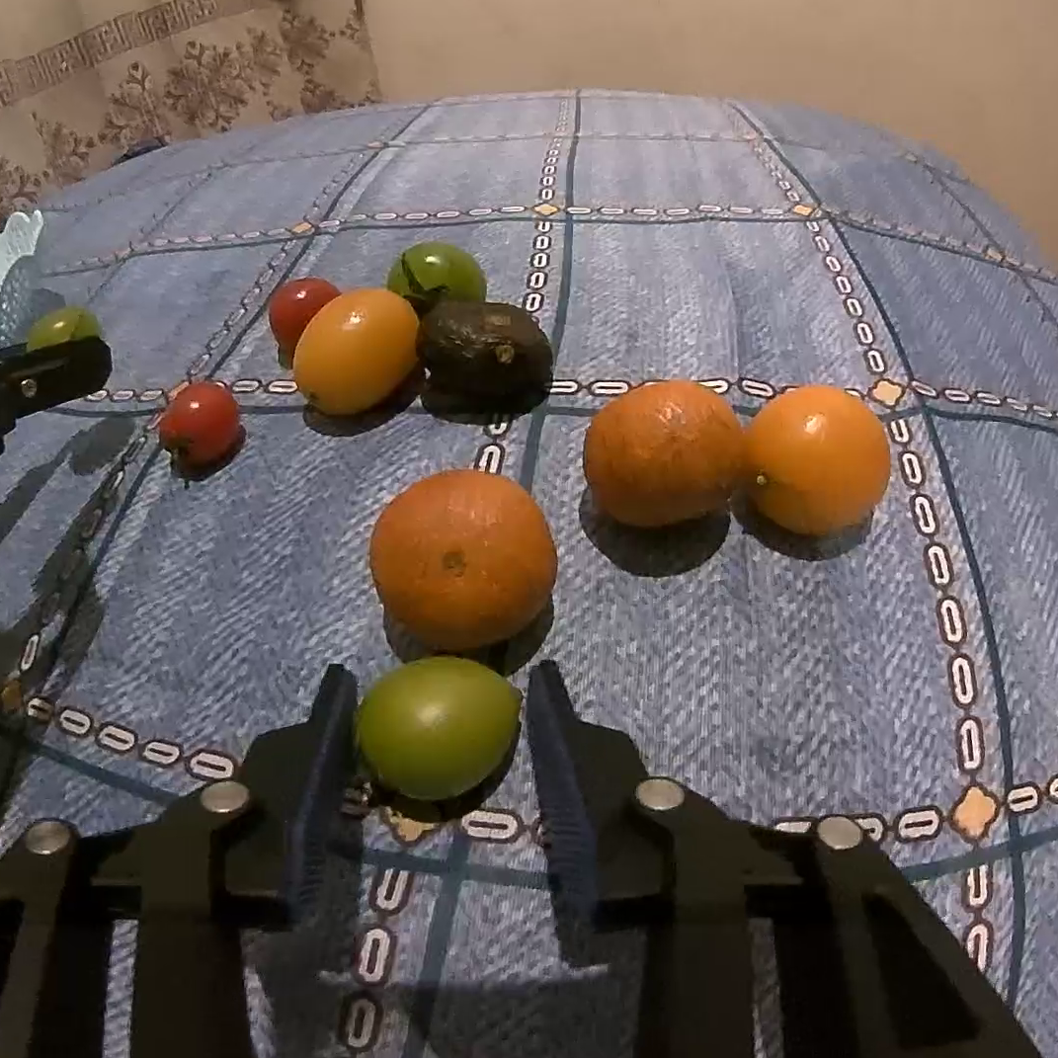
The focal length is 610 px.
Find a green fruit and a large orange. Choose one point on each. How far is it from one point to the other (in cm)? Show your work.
Green fruit: at (439, 722), depth ~ 10.5 cm
Large orange: at (818, 447), depth ~ 12.0 cm
Offset across the image ~ 10.2 cm
Depth offset = 12.0 - 10.5 = 1.5 cm
Total distance = sqrt(offset across the image**2 + depth offset**2) = sqrt(10.2**2 + 1.5**2) = 10.3 cm
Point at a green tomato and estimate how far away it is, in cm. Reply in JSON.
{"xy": [428, 272], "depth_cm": 19.0}
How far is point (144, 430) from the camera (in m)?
0.206
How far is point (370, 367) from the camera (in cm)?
17.6
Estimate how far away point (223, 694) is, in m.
0.139
